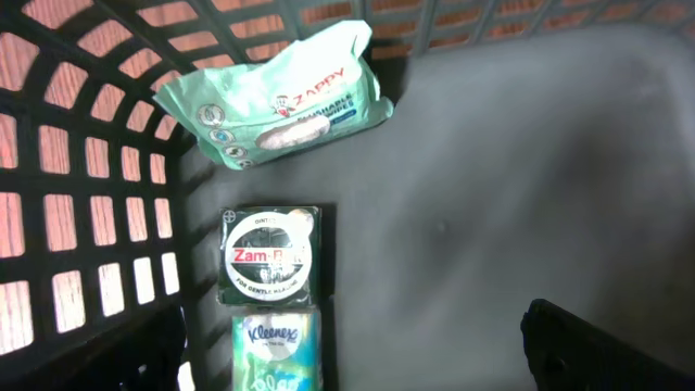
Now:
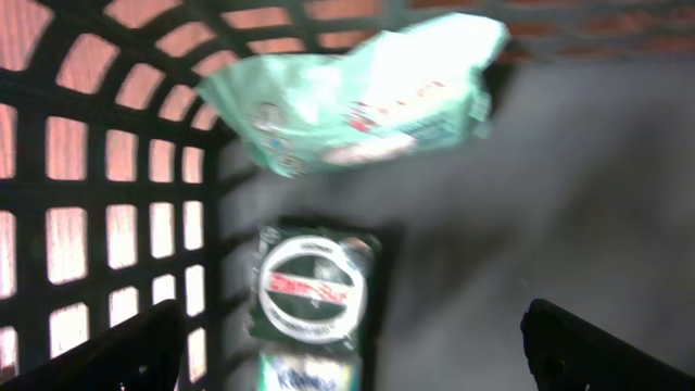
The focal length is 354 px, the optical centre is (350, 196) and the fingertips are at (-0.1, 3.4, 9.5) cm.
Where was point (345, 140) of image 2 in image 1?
[275, 126]
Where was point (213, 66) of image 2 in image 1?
[165, 81]
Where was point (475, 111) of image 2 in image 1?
[370, 92]
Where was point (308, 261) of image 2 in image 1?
[263, 233]
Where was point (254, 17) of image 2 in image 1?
[192, 41]
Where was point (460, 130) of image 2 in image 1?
[361, 108]
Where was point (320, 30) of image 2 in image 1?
[245, 46]
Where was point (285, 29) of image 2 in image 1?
[218, 48]
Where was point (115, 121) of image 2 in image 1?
[91, 130]
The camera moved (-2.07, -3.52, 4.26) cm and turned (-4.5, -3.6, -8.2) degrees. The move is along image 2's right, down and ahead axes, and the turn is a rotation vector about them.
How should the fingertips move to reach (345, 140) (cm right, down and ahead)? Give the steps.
Match in image 1: (275, 126)
Lens distortion: small
Corrected for the turn = (275, 126) rotated by (4.5, 3.6, 8.2) degrees = (309, 89)
Parallax in y = 89 - 140 = -51 px
Pixels from centre = 89 - 196 = -107 px
Depth = (focal length * move down - pixels from centre * move ahead) / parallax = (354 * (-3.52) - (-107) * 4.26) / (-51) = (-1246.08 - (-455.82)) / (-51) = -790.26 / (-51) = 15.5 cm
Right of the camera = (x - centre x) * depth / focal length = (345 - 350) * 15.5 / 354 = -0.2 cm
Down from the camera = (y - centre y) * depth / focal length = (140 - 196) * 15.5 / 354 = -2.5 cm
Offset = (right, down, depth) - fingertips = (-0.2, -2.5, 15.5) - (-0.1, 3.4, 9.5) = (-0.1, -5.9, 6.0) cm
Would closing now pinch that exact spot? no
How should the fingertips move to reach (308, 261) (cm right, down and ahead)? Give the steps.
Match in image 1: (263, 233)
Lens distortion: small
Corrected for the turn = (263, 233) rotated by (4.5, 3.6, 8.2) degrees = (284, 194)
Parallax in y = 194 - 261 = -67 px
Pixels from centre = 194 - 196 = -2 px
Depth = (focal length * move down - pixels from centre * move ahead) / parallax = (354 * (-3.52) - (-2) * 4.26) / (-67) = (-1246.08 - (-8.52)) / (-67) = -1237.56 / (-67) = 18.5 cm
Right of the camera = (x - centre x) * depth / focal length = (308 - 350) * 18.5 / 354 = -2.2 cm
Down from the camera = (y - centre y) * depth / focal length = (261 - 196) * 18.5 / 354 = 3.4 cm
Offset = (right, down, depth) - fingertips = (-2.2, 3.4, 18.5) - (-0.1, 3.4, 9.5) = (-2.1, 0.0, 9.0) cm
Would closing now pinch that exact spot? no
